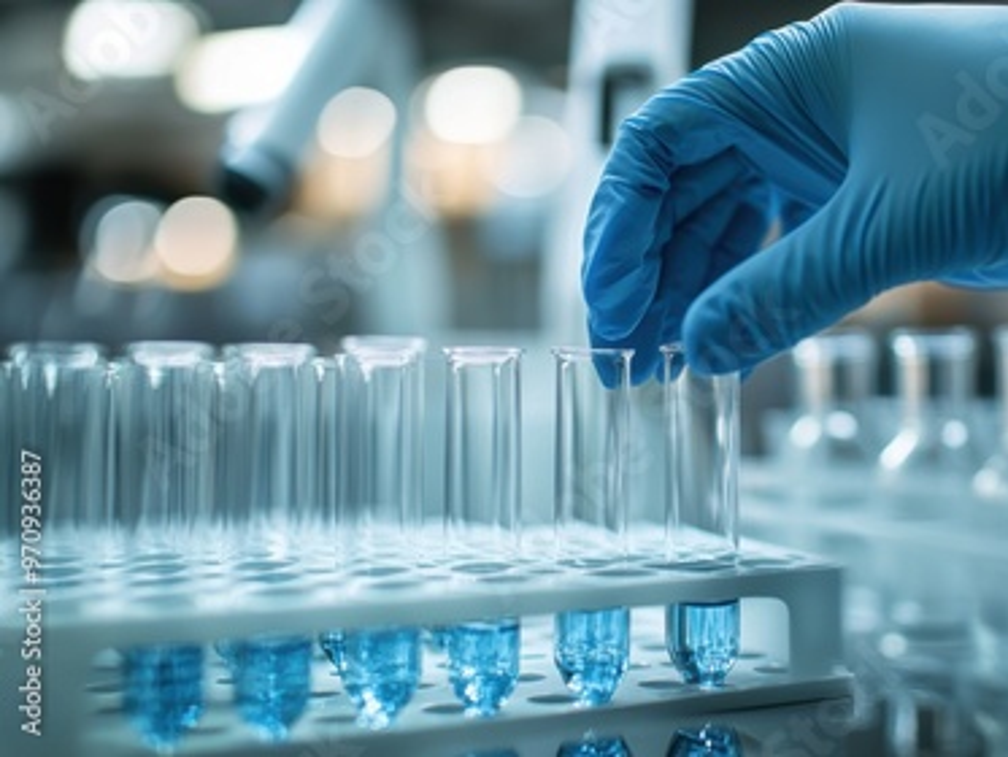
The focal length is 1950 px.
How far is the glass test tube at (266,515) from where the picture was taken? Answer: Estimated at 0.451 m.
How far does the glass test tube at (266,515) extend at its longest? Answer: Maybe 0.090 m.
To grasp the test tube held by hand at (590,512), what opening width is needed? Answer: Around 0.015 m across.
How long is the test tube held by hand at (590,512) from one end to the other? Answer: close to 0.078 m
